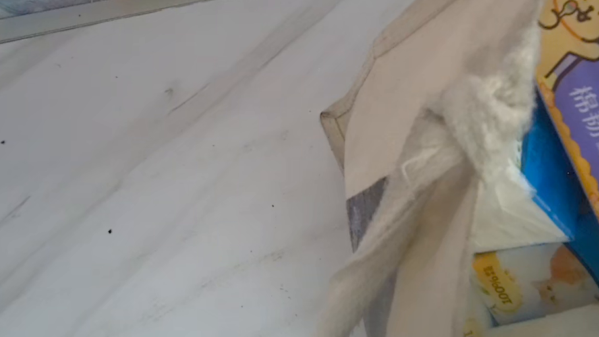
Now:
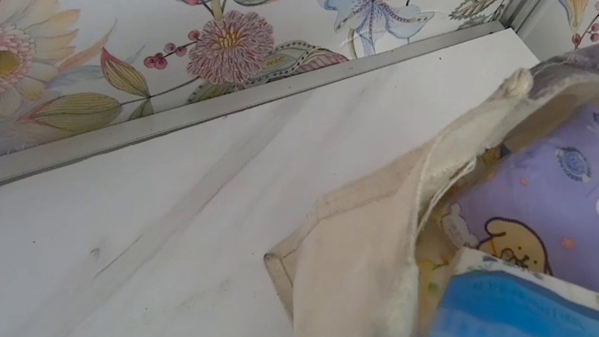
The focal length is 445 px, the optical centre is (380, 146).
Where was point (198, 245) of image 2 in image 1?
[259, 98]
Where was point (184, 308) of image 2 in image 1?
[246, 150]
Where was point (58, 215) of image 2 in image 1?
[137, 58]
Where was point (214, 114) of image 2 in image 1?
out of view
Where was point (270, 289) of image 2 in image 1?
[324, 145]
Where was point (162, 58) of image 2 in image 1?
out of view
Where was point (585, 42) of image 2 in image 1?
out of view
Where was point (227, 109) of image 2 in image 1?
out of view
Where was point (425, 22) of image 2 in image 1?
out of view
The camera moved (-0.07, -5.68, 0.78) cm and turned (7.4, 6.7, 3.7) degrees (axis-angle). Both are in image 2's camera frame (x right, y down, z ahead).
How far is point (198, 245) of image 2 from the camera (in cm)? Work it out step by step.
Match in image 1: (259, 98)
Lens distortion: small, but non-square pixels can throw off triangulation
Estimated depth ≈ 36.0 cm
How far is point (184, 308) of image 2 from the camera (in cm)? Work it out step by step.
Match in image 1: (246, 150)
Lens distortion: small, but non-square pixels can throw off triangulation
Estimated depth ≈ 33.3 cm
